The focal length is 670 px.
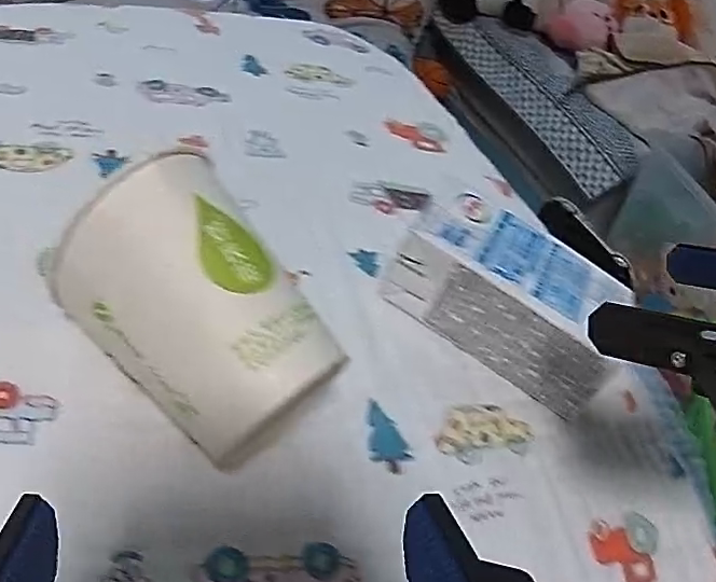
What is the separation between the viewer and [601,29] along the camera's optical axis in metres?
1.10

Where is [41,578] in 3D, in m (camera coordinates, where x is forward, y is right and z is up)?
(0.092, -0.050, -0.047)

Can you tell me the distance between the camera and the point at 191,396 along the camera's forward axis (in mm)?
186

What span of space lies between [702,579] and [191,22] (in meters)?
0.47

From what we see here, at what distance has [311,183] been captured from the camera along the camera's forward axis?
1.139ft

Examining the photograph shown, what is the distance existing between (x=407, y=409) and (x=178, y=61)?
0.27 m

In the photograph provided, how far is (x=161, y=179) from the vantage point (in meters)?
0.19

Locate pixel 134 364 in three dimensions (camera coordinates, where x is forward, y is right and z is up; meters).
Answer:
(0.197, -0.069, -0.023)

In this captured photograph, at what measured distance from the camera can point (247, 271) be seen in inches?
7.48

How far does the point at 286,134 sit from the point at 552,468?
233 mm

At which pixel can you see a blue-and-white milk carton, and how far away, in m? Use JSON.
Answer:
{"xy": [508, 310], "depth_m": 0.275}

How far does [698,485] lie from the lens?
0.974 feet

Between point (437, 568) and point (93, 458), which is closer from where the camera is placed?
point (437, 568)

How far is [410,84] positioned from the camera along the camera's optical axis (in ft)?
1.62

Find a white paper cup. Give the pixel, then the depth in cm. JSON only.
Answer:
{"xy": [201, 305], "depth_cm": 18.2}

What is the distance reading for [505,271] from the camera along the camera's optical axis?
282mm

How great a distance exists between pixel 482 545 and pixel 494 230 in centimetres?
14.1

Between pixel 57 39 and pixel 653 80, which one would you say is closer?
pixel 57 39

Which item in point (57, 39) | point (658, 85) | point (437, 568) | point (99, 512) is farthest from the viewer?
point (658, 85)
